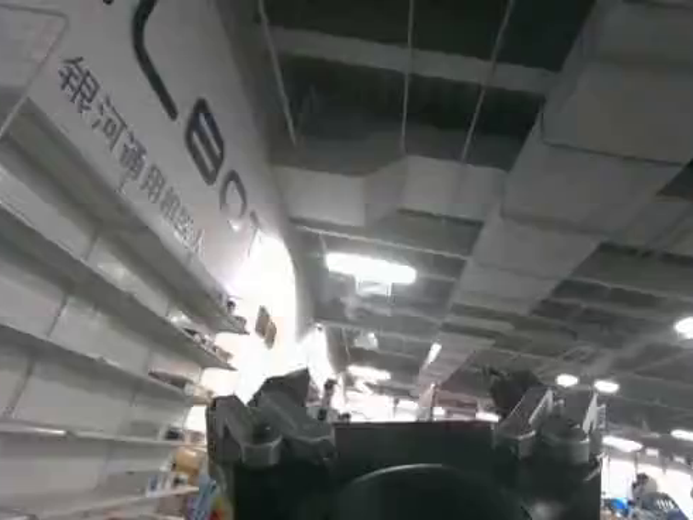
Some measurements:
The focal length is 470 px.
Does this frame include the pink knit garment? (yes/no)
No.

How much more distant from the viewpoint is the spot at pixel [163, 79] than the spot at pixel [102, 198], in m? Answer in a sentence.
Relative to the spot at pixel [102, 198], the spot at pixel [163, 79] is further back by 0.66 metres.

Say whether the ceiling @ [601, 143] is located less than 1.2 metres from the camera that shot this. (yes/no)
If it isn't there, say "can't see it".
No.

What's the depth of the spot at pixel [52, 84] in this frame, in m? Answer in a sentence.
The camera sees the spot at pixel [52, 84] at a depth of 1.91 metres.

